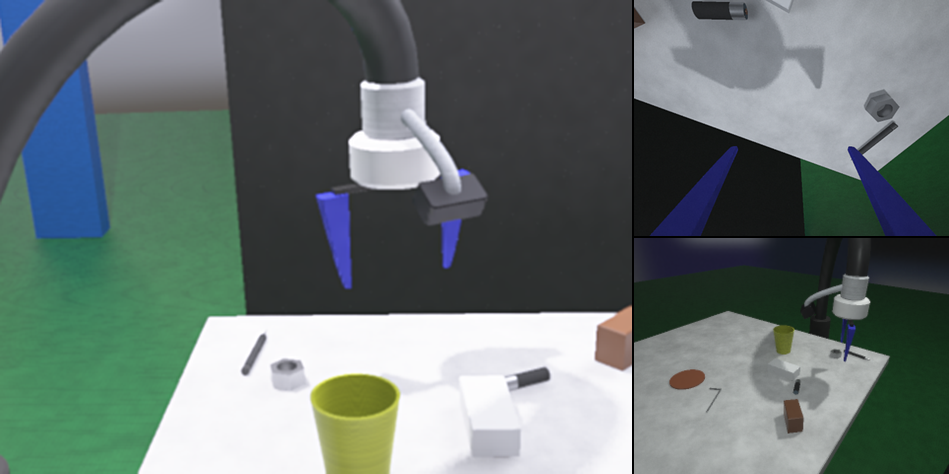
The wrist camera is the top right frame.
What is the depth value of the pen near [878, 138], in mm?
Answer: Roughly 219 millimeters
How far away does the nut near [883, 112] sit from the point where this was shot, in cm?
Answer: Roughly 19.5 centimeters
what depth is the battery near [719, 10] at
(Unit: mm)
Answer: Roughly 132 millimeters
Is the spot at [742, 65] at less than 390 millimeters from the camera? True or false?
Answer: True
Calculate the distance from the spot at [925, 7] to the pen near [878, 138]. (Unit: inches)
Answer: Roughly 6.6 inches
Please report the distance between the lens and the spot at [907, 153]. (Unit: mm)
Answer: Roughly 1091 millimeters
